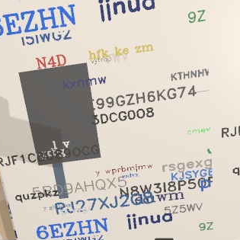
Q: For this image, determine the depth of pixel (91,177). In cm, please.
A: 16.1 centimetres.
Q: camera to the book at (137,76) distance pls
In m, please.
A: 0.145 metres.
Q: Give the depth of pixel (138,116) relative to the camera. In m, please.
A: 0.152 metres.
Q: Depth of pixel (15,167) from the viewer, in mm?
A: 156 millimetres.
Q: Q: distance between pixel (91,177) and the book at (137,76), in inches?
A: 1.8 inches.
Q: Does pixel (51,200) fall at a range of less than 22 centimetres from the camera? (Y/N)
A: Y.
